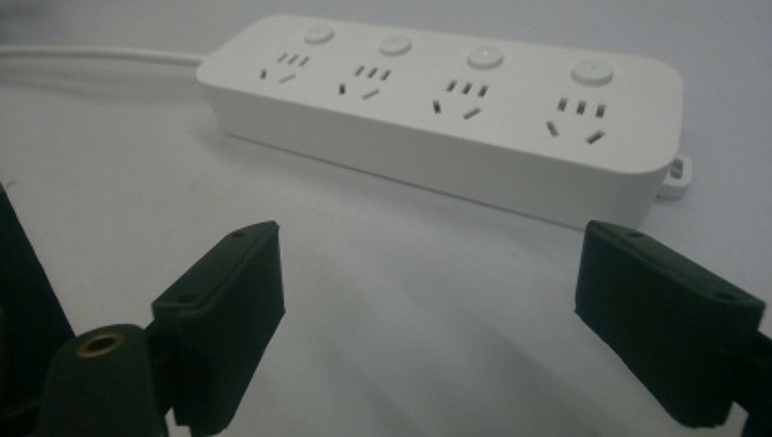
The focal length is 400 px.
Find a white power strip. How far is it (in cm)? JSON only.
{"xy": [528, 128], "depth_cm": 13.4}
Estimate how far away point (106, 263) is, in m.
0.160
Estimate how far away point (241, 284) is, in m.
0.074
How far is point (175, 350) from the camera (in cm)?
6.2
